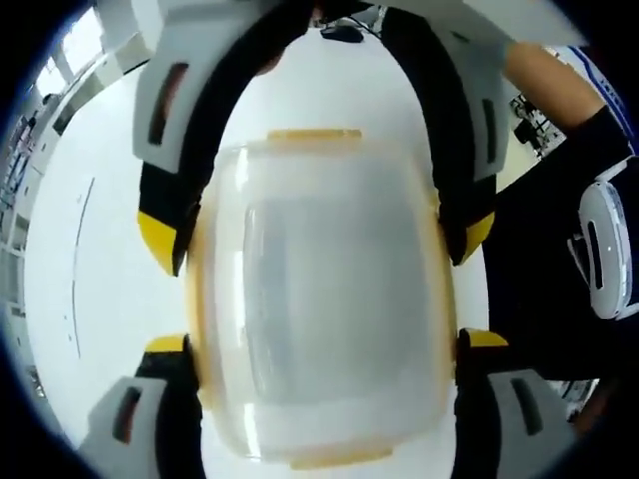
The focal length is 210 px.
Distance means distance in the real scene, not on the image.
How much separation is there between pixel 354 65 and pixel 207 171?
356mm

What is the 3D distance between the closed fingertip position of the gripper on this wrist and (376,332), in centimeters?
7.1

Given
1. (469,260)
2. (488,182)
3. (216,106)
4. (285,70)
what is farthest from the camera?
(285,70)

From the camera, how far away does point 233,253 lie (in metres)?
0.172

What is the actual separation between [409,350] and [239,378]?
15.6 cm

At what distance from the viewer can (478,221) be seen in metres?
0.086

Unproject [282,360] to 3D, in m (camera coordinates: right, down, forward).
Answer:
(-0.036, 0.102, 0.152)

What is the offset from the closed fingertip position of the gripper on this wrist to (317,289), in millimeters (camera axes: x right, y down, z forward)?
(-4, -8, 47)

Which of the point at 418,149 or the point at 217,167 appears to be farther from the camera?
the point at 418,149

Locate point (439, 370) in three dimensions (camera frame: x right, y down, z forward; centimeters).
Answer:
(11.6, 13.3, 15.7)

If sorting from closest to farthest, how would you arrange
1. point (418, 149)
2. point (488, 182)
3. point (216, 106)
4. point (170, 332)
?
point (216, 106)
point (488, 182)
point (170, 332)
point (418, 149)

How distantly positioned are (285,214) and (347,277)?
79 millimetres

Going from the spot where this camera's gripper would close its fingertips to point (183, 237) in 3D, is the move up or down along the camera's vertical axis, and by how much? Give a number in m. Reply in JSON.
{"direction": "up", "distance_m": 0.051}

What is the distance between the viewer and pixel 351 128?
0.223 metres

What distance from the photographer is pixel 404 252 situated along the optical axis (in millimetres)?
188

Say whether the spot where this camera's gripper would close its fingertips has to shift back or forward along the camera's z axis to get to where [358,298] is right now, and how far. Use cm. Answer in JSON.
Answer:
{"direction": "forward", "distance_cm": 4.8}

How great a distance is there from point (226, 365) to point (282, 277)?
97 millimetres

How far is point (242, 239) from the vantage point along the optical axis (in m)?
0.176

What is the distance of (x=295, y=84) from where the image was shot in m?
0.241

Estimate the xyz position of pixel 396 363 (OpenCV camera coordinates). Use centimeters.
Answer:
(6.6, 11.4, 15.9)

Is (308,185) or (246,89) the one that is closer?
(308,185)

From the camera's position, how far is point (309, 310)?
16.6 cm

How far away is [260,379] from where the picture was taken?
5.70 inches

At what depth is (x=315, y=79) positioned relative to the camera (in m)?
0.248

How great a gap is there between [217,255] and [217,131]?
134 mm

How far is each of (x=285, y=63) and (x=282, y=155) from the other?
218 millimetres

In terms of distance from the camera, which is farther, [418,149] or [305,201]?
[418,149]
